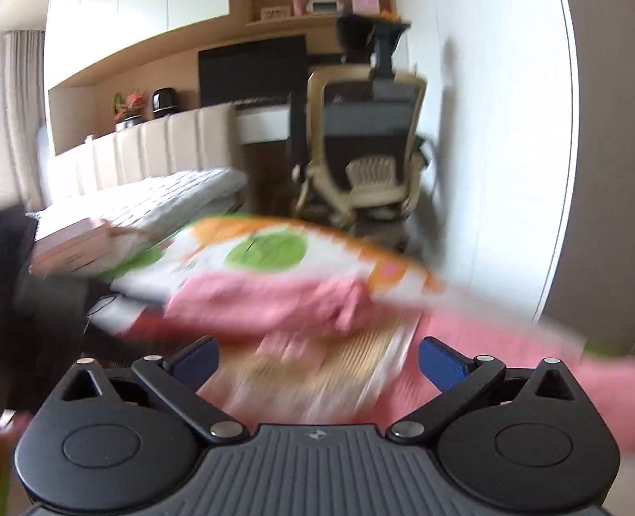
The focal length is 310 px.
Report the point-to-point distance between the surface at [443, 141] and the surface at [561, 159]. Report lengths in cm. Number only. 73.7
I want to know how far the surface at [348, 154] is from the surface at [126, 197]. Report lengths in cm. Number only. 91.7
In three-dimensional space, how far apart are the surface at [214, 170] and the surface at [204, 114]? Report lengths in cm. Number only. 38.5
